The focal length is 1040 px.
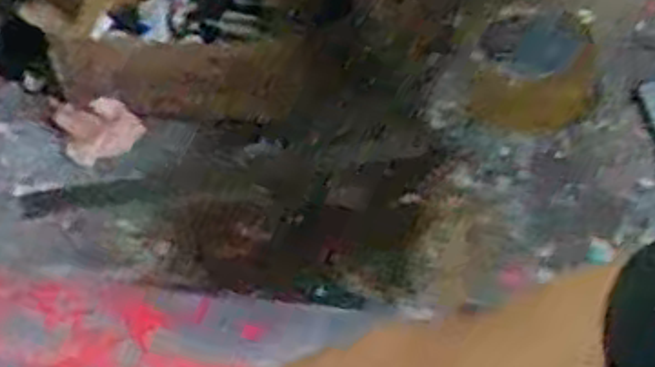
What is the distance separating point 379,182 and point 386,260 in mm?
82

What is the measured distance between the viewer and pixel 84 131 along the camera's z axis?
85.3cm

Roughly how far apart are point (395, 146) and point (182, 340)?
275 mm

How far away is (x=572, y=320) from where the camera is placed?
448 millimetres

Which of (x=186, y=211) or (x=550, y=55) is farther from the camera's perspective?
(x=550, y=55)

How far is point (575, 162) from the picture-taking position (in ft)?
2.65

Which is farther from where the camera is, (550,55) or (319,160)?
(550,55)

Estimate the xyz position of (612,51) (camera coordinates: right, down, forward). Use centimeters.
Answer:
(24.9, -11.6, 92.0)

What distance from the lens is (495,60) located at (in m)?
0.92

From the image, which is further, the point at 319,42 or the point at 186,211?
the point at 319,42

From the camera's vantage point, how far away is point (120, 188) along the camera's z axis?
83.4cm

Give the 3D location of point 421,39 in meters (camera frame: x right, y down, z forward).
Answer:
(0.082, -0.127, 0.915)

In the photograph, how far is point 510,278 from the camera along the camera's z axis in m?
0.75

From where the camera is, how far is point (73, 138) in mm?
854

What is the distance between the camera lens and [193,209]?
819 millimetres

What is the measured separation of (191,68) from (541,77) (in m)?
0.31

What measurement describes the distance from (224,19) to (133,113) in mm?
130

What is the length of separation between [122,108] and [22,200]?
0.11 metres

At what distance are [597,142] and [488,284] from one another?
0.522ft

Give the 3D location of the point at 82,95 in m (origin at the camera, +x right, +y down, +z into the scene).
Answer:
(-0.201, -0.072, 0.851)

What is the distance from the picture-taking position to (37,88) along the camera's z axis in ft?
2.98
